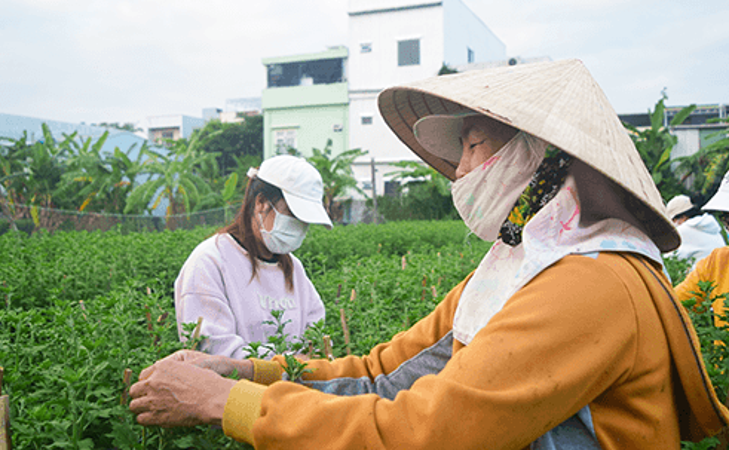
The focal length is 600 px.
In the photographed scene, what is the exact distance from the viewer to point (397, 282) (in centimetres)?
414

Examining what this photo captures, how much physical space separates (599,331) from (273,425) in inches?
26.4

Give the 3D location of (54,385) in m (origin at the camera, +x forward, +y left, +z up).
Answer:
(1.74, 0.92, -0.48)

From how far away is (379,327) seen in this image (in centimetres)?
318

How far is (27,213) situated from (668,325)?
18851 mm

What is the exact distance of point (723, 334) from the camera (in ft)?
6.68

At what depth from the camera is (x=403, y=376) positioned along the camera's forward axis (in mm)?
1841

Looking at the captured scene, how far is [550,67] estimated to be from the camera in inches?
62.4

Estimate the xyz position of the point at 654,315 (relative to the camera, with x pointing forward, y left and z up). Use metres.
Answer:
(1.28, -0.61, -0.19)

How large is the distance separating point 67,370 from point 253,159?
92.2 ft

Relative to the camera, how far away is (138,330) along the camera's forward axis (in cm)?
259

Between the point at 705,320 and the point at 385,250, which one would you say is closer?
the point at 705,320

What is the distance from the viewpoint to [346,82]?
32.9 metres

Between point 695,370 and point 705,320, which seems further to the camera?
point 705,320

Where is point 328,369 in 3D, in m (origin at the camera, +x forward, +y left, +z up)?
(1.85, 0.11, -0.45)

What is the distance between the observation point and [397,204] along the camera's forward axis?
24089mm

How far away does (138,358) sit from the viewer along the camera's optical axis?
71.7 inches

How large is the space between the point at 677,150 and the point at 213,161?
61.2 feet

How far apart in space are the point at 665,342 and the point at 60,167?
19992 millimetres

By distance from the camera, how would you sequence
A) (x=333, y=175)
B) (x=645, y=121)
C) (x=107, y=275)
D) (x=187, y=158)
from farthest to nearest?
(x=645, y=121)
(x=333, y=175)
(x=187, y=158)
(x=107, y=275)

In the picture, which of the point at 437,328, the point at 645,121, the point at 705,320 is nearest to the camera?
the point at 437,328

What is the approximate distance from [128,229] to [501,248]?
12.6 m
